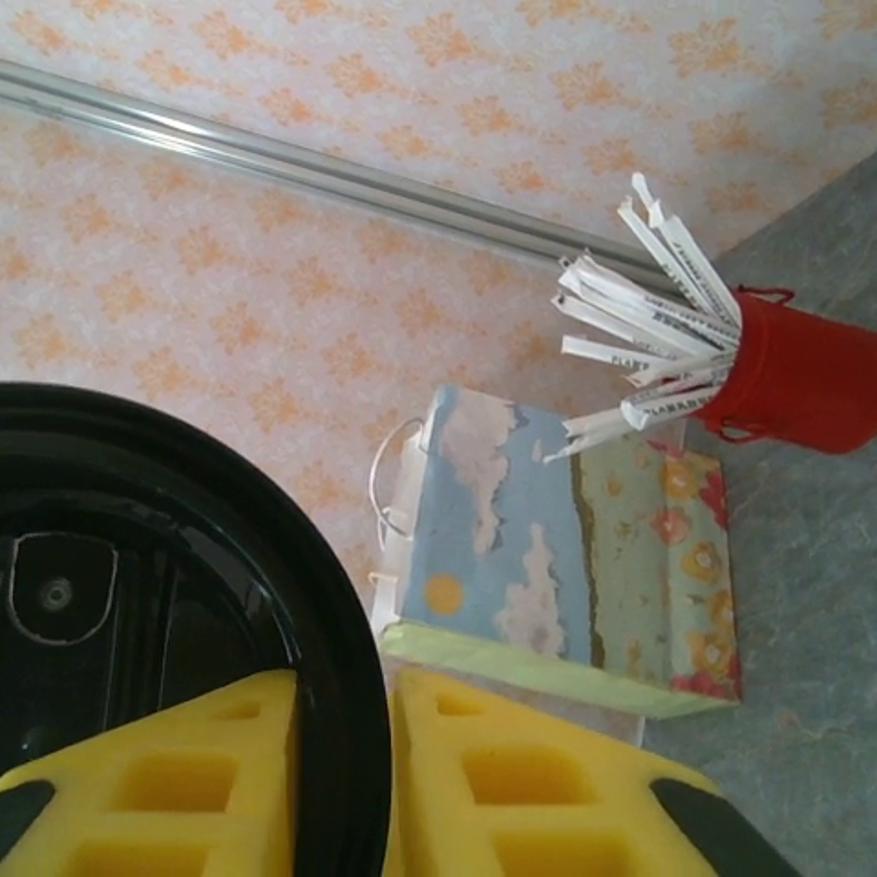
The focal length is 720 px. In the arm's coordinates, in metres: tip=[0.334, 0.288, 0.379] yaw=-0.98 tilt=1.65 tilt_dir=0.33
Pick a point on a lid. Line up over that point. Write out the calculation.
Lid: at (4, 570)
Where the gripper would land: (350, 701)
Offset right in the image ≈ -0.001 m
Offset up in the image ≈ 0.010 m
Image right, in the arm's axes = (cos(yaw), sin(yaw)) = (cos(-0.98), sin(-0.98)) = (0.557, -0.830)
Image up, in the arm's axes = (-sin(yaw), cos(yaw)) = (0.830, 0.557)
Move = offset right × image right + offset up × image up = -0.001 × (0.557, -0.830) + 0.010 × (0.830, 0.557) = (0.008, 0.006) m
New position = tip + move = (0.334, 0.288) + (0.008, 0.006) = (0.342, 0.294) m
Length of the move = √(0.008² + 0.006²) = 0.010 m
Lined up already (within 0.02 m)? 0.010 < 0.02, so yes
